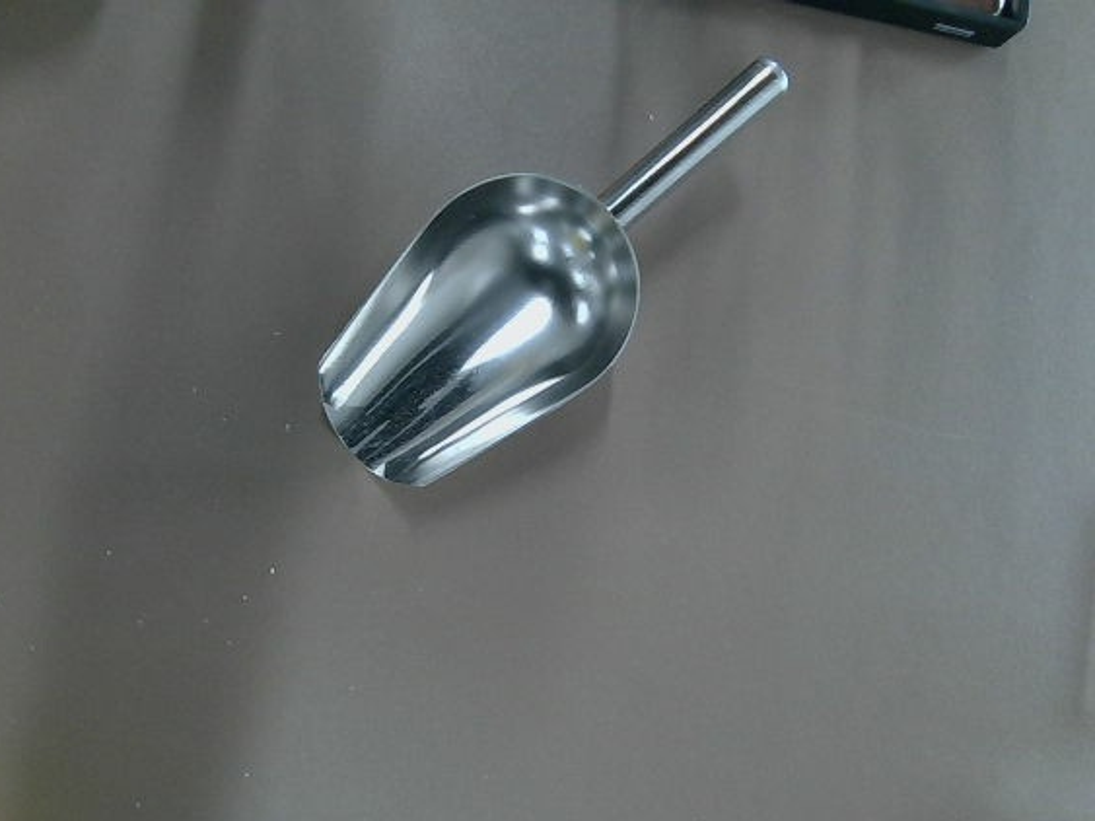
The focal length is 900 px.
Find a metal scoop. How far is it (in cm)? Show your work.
Location: (504, 310)
Opposite edges: (488, 181), (631, 324)
Apparent size = sqrt((631 - 488)^2 + (324 - 181)^2) = 202 px
True size: about 8.4 cm
Depth = focal length * true size / apparent size = 900 * 8.4 / 202 = 37.4 cm
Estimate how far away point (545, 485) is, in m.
0.40
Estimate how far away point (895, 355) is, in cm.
42.1
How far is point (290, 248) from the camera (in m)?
0.41
